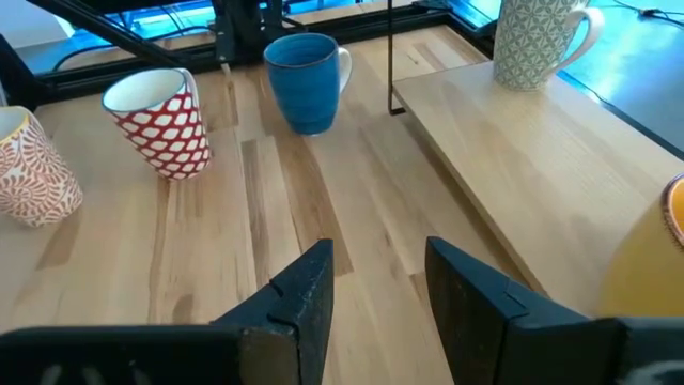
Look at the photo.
**Question:** Hit the patterned white mug near column 538, row 21 sideways toward the nearest side edge of the frame. Which way is that, left or right?
**Answer:** Right

**Question:** The gripper is over the round coffee mug near column 644, row 278 and must go to the blue mug near column 300, row 91. Which way across the image should it move, left or right?
**Answer:** Left

**Question:** To list the blue mug near column 300, row 91 after the round coffee mug near column 644, row 278 when naming things across the image from one edge to the other, which edge, right or left, do you begin at?
**Answer:** Right

**Question:** With pixel x growing to the right, is the gripper's x-coordinate larger or smaller than the patterned white mug near column 538, row 21's in the camera image?
**Answer:** Smaller

